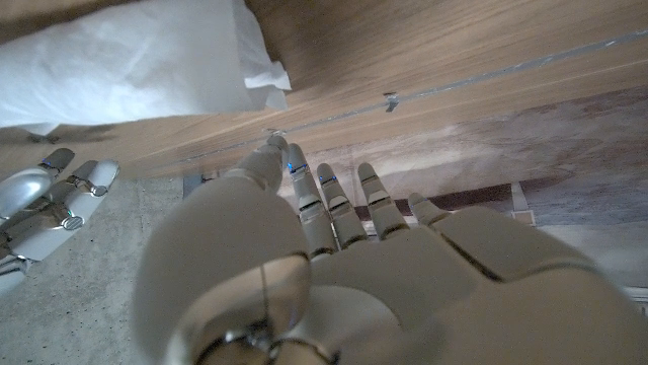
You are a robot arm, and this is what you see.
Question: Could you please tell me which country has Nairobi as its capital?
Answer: Nairobi is the capital of Kenya.

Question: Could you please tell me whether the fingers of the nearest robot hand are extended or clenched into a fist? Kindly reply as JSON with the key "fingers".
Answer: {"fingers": "extended"}

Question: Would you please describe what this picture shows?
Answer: A large beige robot hand reaches towards a wood-grained surface with soft white, paper-like material on it, while part of a second robot hand shows at the left above a grey floor.

Question: Report the depth value at the point at (x=153, y=130). Round it.
Answer: About 25 centimeters from the camera.

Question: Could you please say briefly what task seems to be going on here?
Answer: The robot seems to be reaching towards a wooden surface, perhaps to handle the white material, though the exact task isn't clear.

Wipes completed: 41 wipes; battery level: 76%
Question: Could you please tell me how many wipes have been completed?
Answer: So far, 41 wipes have been completed.

